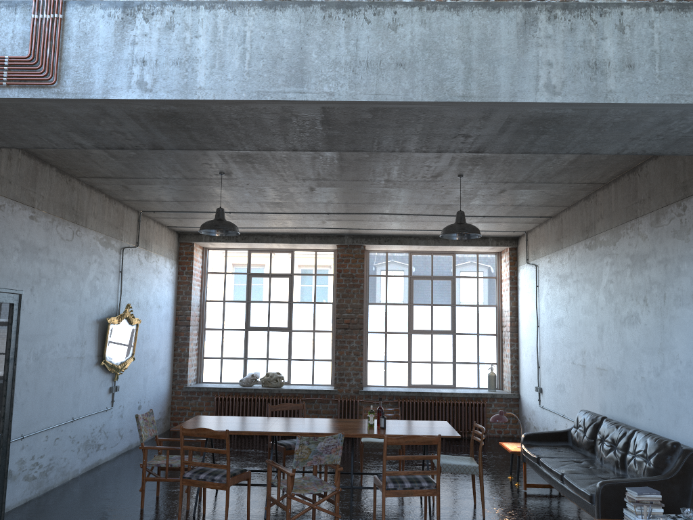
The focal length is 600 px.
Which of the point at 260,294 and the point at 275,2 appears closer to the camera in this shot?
the point at 275,2

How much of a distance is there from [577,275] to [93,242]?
22.4 ft

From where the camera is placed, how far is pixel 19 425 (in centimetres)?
659

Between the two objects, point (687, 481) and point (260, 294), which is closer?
point (687, 481)

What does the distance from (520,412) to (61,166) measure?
8.99 metres

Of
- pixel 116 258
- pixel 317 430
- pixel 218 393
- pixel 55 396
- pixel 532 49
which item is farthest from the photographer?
pixel 218 393

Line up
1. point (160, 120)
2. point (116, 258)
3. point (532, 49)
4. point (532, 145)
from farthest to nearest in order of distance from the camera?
point (116, 258) > point (532, 145) > point (160, 120) > point (532, 49)

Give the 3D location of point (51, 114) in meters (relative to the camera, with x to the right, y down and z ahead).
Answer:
(-2.04, -1.00, 4.15)

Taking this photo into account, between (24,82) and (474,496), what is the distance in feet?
20.2

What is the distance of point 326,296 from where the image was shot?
12.8 meters

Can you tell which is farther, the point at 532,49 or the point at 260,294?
the point at 260,294

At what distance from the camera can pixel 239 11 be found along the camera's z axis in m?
3.88

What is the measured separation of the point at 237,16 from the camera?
12.7 feet

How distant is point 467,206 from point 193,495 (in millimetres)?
5529

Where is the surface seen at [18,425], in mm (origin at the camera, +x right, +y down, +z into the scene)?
(-3593, 1813, 6577)

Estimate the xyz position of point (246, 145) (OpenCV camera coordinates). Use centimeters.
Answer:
(-79, -91, 477)

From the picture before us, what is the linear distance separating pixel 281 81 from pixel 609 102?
2.06 metres

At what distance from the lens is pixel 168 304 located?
11605 millimetres

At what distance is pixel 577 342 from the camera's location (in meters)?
8.55

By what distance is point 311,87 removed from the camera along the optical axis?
3.81 m

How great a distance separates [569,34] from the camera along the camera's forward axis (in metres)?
3.81

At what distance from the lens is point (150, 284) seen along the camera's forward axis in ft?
34.7

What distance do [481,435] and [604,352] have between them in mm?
2047
